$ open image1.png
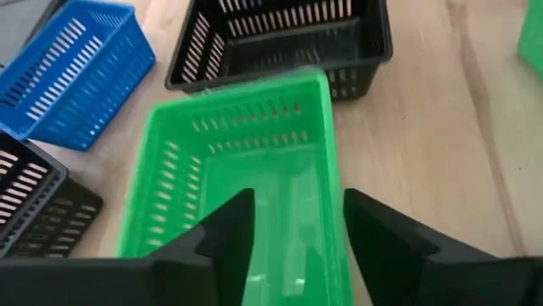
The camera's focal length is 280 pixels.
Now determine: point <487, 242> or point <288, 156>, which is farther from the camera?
point <288, 156>
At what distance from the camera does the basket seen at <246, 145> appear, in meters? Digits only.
0.21
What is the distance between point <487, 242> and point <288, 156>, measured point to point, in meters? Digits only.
0.13
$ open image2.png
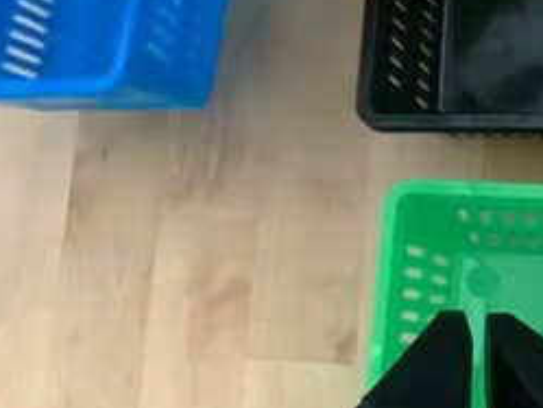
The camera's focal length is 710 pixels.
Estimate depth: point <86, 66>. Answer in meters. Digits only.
0.32
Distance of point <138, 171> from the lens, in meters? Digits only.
0.32
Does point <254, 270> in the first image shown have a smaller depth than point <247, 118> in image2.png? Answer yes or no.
Yes.
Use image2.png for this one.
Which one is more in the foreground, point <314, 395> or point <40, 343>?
point <314, 395>
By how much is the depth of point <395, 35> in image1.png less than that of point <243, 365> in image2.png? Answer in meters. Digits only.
0.05
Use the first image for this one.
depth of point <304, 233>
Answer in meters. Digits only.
0.18
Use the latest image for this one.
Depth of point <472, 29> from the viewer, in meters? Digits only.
0.27
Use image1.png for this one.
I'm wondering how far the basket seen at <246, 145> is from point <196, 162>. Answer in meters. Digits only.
0.04
